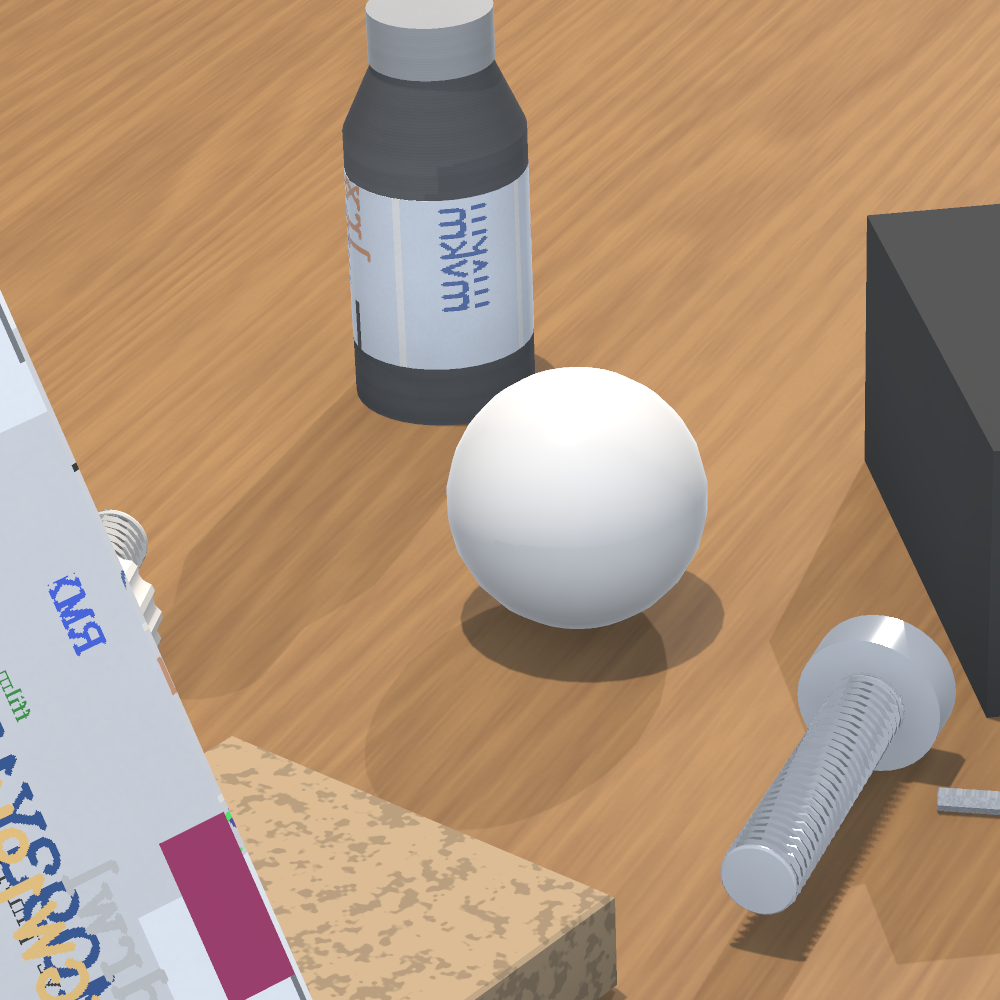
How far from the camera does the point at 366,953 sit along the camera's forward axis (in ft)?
2.454

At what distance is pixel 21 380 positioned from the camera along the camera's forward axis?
1.514 feet

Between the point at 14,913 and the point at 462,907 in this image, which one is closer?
the point at 14,913

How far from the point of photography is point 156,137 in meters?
1.145

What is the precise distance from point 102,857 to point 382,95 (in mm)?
505

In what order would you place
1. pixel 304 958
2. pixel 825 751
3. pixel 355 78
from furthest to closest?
pixel 355 78 > pixel 825 751 > pixel 304 958

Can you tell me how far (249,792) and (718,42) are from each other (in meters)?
0.454

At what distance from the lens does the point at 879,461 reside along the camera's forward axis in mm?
941

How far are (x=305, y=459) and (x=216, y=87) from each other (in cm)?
23.7

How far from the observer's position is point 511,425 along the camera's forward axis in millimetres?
868

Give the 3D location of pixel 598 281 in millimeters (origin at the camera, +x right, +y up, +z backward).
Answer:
(25, 56, -1051)

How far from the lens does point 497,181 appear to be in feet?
3.143

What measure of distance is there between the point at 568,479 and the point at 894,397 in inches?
3.81

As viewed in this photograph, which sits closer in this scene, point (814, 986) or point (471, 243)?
point (814, 986)

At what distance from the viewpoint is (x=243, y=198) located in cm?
110.5

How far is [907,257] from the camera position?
0.908 metres

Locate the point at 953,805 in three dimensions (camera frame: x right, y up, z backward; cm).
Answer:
(9.1, -6.1, -82.1)
